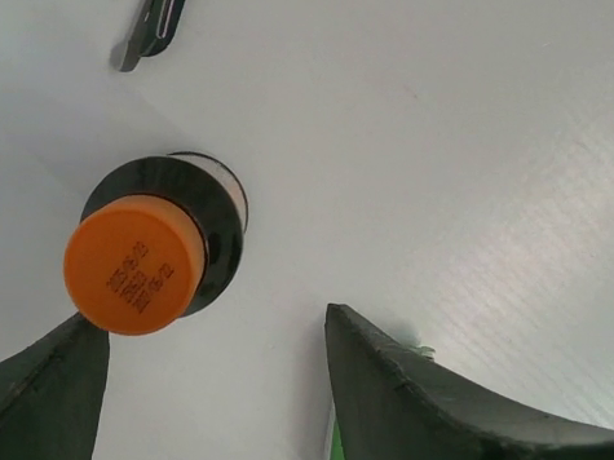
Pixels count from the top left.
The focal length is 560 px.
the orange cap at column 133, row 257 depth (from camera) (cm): 11.7
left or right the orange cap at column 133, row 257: left
